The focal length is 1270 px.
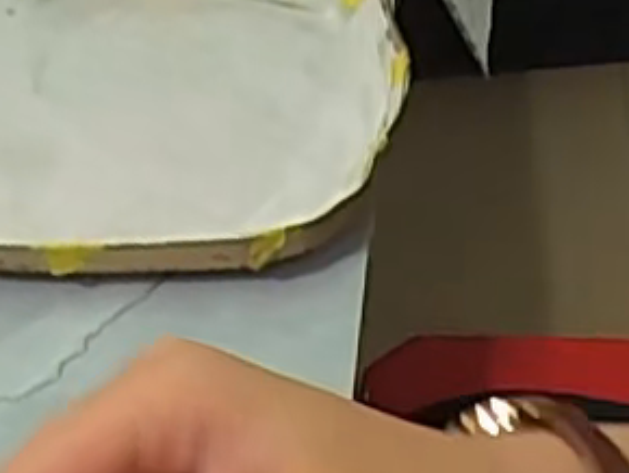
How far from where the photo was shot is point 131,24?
570mm

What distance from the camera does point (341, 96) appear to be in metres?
0.54

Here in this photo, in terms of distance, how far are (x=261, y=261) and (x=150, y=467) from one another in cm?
21.6

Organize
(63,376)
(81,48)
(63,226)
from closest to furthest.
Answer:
(63,376) < (63,226) < (81,48)

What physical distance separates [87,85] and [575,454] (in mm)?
326

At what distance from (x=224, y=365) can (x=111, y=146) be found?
275 mm

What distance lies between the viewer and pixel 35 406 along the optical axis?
1.317 ft

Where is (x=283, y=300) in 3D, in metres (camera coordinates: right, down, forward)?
(-0.011, 0.023, 0.444)

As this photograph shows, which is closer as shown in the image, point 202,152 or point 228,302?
point 228,302

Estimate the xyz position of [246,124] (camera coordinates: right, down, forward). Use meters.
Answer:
(-0.028, -0.046, 0.525)

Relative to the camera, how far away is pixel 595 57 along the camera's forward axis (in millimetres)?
2031

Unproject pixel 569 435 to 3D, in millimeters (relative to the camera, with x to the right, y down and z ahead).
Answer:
(54, 43, 271)

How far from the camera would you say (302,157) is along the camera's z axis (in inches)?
19.94

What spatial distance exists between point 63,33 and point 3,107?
2.41 inches

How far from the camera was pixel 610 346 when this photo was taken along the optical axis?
0.86 m

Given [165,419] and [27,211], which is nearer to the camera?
[165,419]

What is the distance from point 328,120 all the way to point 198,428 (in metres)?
0.31

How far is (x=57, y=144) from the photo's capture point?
19.61 inches

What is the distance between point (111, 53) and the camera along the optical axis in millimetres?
551

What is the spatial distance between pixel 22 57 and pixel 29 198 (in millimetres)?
97

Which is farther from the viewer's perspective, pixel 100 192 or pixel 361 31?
pixel 361 31

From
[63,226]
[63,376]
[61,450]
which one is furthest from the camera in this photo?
[63,226]

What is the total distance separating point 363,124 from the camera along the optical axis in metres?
0.52
